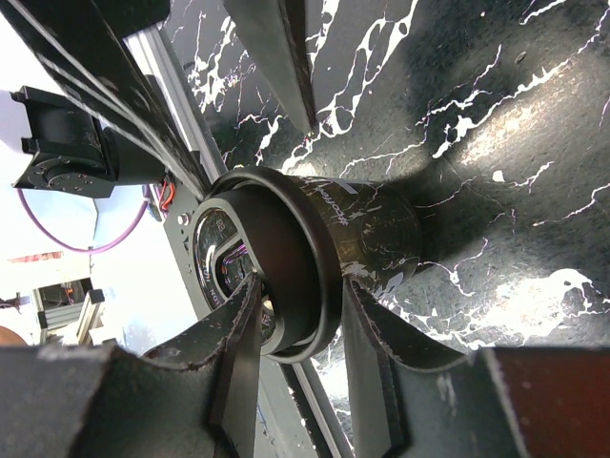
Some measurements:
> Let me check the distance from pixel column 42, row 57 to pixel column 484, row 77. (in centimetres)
18.8 cm
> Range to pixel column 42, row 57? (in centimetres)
13.7 cm
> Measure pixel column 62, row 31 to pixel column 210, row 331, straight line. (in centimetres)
9.7 cm
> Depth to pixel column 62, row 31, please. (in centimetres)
10.8 cm
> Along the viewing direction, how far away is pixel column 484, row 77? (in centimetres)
17.8 cm
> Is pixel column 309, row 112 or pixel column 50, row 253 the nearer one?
pixel column 309, row 112
